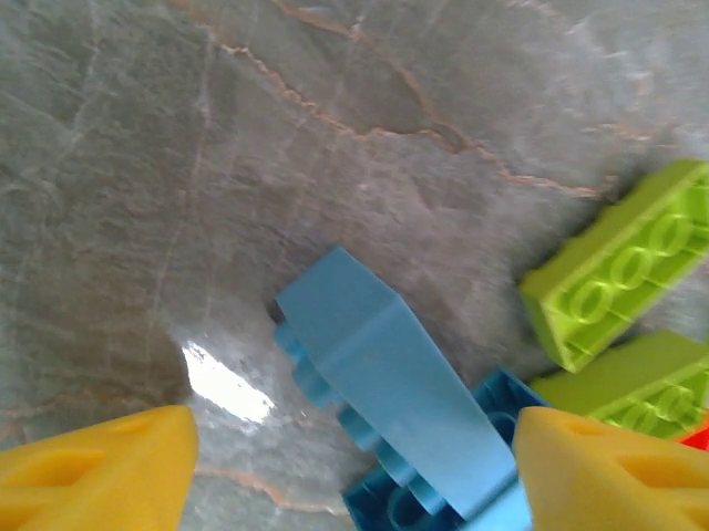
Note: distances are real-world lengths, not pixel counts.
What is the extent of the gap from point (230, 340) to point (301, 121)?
0.051 m

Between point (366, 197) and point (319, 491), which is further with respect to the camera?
point (319, 491)

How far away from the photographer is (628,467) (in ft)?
0.230

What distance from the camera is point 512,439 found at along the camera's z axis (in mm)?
118

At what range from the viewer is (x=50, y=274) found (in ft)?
0.264

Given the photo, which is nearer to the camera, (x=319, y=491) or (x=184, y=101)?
(x=184, y=101)

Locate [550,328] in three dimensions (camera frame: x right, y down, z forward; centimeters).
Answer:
(5.6, 1.7, 12.1)

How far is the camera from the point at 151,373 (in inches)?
3.72

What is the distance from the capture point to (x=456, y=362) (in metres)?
0.130

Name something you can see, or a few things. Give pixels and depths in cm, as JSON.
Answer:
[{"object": "blue lego", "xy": [389, 377], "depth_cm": 7.9}]

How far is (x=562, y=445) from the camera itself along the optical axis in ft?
0.247

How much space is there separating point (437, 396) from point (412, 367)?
0.010 metres

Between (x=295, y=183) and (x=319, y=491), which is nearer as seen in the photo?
(x=295, y=183)

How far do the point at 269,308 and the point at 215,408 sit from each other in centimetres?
2.8

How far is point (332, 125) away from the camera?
0.298 feet

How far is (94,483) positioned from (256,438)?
0.175 feet

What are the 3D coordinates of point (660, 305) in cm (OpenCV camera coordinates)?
(11.6, 1.5, 16.1)

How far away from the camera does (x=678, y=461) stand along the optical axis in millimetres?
69
